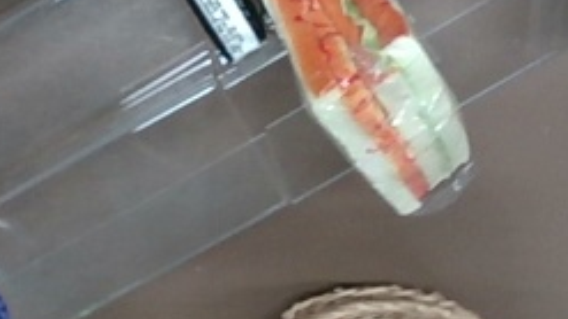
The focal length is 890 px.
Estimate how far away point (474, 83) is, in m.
0.607
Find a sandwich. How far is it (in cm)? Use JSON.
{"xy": [369, 79], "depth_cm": 35.4}
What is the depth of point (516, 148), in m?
0.615
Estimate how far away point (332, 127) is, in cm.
37.0
